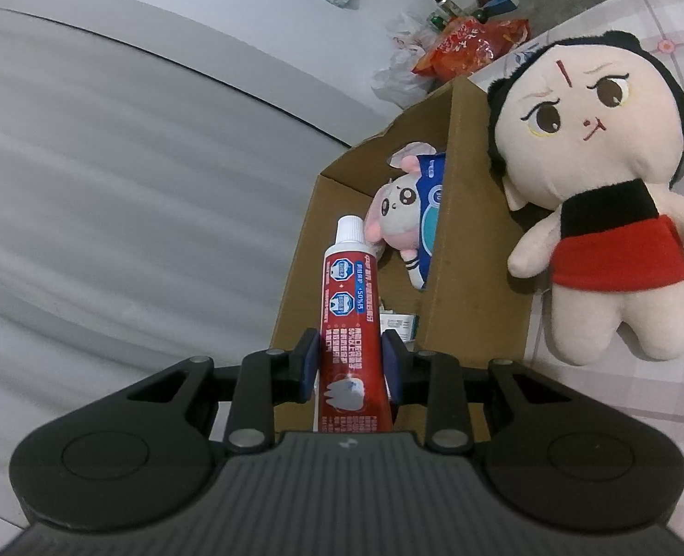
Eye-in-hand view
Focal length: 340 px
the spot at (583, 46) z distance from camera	0.153 meters
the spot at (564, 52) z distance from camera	0.162 meters
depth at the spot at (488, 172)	0.237 meters
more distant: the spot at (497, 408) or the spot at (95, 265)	The spot at (95, 265)
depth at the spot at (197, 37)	1.038 meters
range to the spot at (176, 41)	1.061 meters
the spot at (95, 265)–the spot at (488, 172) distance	1.347 meters
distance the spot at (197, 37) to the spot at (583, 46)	1.399 meters
